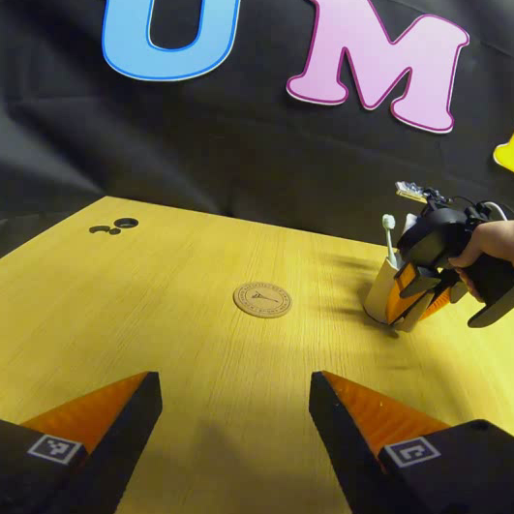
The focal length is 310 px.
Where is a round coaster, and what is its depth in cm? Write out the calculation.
Position in the image: (263, 298)
Opposite edges: (233, 294), (289, 305)
Size in pixels = √((289 − 233)² + (305 − 294)²) = 57 px
Real size ≈ 8.9 cm
Depth = focal length × real size / size in pixels = 310 × 8.9 / 57 = 48.4 cm
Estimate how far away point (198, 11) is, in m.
0.425
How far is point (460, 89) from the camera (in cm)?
44.6
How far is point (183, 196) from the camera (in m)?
0.711
